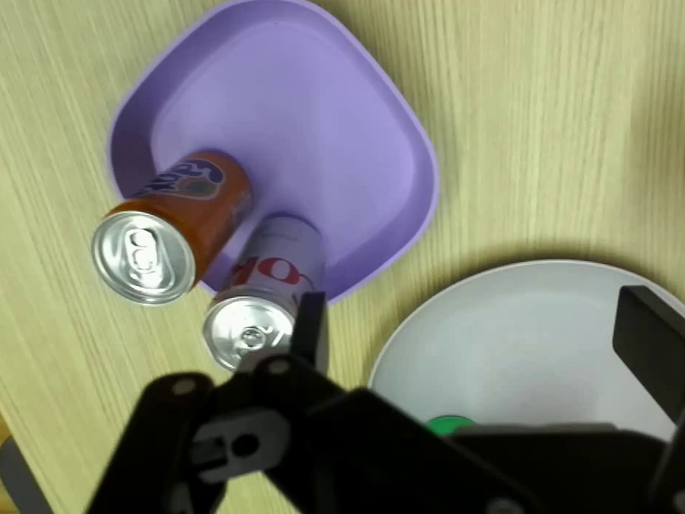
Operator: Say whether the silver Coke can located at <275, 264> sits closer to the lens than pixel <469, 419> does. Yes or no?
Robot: yes
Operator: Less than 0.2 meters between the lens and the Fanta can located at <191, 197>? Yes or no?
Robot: no
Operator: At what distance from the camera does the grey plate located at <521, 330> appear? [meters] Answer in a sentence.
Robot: Along the camera's viewing axis, the grey plate located at <521, 330> is 0.391 meters out.
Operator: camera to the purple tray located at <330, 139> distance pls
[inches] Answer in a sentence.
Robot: The purple tray located at <330, 139> is at a depth of 13.7 inches.
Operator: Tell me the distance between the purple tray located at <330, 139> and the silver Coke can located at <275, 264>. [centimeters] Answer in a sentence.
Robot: Going straight from the purple tray located at <330, 139> to the silver Coke can located at <275, 264> covers 9.1 centimeters.
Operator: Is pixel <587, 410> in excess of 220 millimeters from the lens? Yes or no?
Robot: yes
